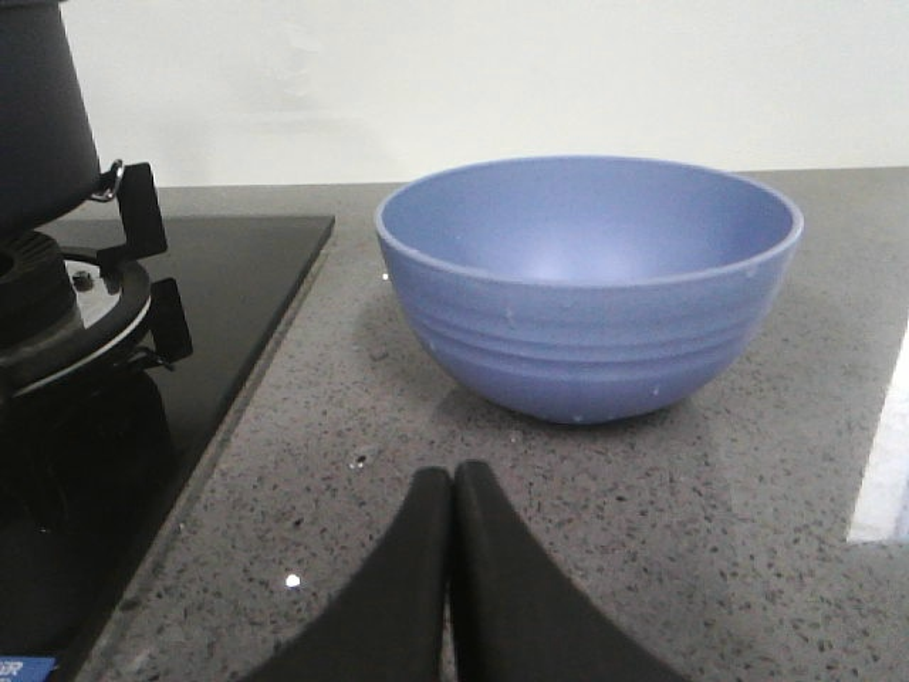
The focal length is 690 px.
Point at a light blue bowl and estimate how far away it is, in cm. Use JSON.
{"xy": [583, 287], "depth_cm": 18.8}
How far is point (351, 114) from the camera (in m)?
0.561
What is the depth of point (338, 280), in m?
0.391
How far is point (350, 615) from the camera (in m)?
0.072
